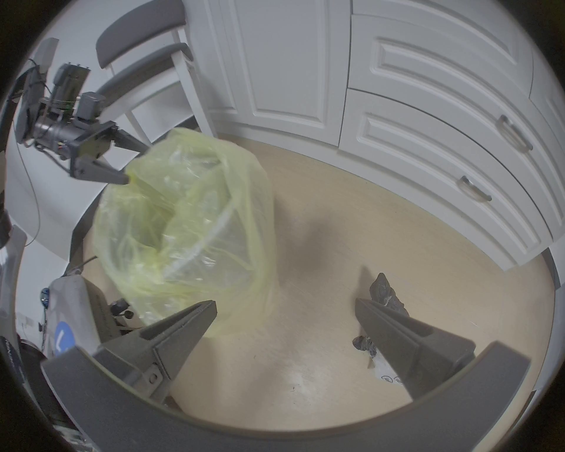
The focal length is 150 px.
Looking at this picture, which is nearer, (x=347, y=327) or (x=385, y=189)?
(x=347, y=327)

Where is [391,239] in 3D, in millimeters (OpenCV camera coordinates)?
(284, 32, 343)

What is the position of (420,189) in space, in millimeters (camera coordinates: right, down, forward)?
(398, -108, 336)

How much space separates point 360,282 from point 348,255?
68 millimetres

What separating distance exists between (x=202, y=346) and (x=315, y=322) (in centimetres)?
25.2

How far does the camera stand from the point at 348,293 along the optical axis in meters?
0.292

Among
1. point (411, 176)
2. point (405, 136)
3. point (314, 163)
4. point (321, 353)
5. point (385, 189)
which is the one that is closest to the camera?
point (321, 353)

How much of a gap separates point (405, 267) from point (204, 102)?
99.1 cm

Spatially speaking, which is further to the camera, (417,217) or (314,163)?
(314,163)

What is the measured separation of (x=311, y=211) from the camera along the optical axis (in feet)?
1.349

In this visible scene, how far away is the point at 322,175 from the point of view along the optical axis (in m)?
0.483

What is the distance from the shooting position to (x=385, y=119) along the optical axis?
0.273 m

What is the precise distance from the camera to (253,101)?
1.500 ft

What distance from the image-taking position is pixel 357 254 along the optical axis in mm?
334

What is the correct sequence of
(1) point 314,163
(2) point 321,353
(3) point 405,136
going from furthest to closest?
(1) point 314,163, (3) point 405,136, (2) point 321,353

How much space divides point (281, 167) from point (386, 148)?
1.117 feet

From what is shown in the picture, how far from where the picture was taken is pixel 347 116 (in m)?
0.330

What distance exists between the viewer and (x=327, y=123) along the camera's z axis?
0.381 metres

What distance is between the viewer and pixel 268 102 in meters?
0.431

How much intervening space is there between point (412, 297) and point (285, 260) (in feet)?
1.031

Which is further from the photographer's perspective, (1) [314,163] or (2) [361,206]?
(1) [314,163]

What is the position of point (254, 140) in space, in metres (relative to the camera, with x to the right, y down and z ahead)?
(-0.130, -0.400, 0.643)

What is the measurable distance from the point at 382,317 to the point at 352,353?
0.275 m
